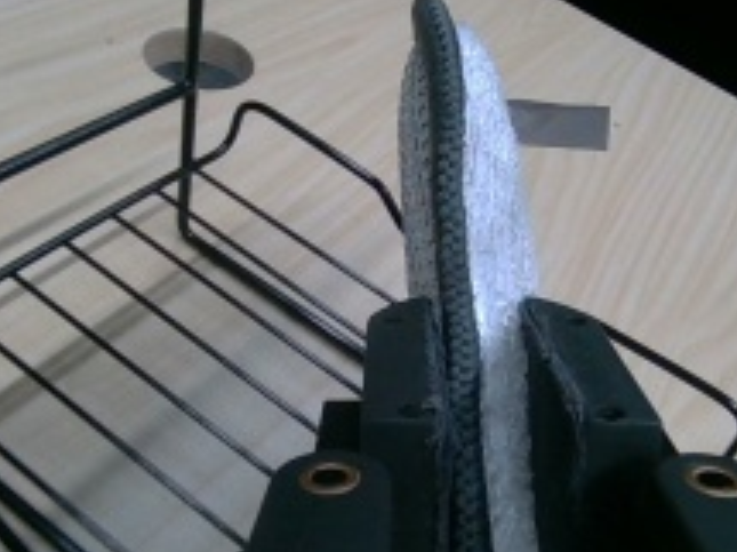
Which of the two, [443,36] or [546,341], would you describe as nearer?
[546,341]

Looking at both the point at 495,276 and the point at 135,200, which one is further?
the point at 135,200

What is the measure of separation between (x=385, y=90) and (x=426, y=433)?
315mm

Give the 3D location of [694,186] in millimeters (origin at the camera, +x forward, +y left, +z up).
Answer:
(383, -171, 47)

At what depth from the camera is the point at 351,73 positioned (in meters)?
0.376

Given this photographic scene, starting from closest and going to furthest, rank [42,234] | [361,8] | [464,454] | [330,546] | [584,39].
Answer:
[330,546] < [464,454] < [42,234] < [361,8] < [584,39]

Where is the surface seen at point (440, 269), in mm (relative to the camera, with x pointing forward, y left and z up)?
(116, -11, 1)

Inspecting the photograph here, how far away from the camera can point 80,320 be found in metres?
0.242

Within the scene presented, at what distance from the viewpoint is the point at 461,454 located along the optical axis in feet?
0.297

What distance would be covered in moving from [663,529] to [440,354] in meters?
0.039

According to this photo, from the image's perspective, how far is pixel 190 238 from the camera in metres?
0.274

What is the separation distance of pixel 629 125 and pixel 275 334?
256 millimetres

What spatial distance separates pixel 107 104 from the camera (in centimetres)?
31.8

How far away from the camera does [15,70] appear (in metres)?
0.318

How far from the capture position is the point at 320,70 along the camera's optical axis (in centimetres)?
37.3

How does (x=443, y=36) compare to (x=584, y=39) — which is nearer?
(x=443, y=36)

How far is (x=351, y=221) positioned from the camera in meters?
0.303

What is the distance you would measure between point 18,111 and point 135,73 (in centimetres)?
5.5

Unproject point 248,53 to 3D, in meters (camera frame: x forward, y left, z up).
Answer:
(0.369, 0.057, 0.107)

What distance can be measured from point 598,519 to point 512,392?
0.024m

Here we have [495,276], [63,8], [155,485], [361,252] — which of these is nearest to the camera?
[495,276]

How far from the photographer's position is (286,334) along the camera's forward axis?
254 millimetres

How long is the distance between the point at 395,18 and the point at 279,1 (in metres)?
0.065
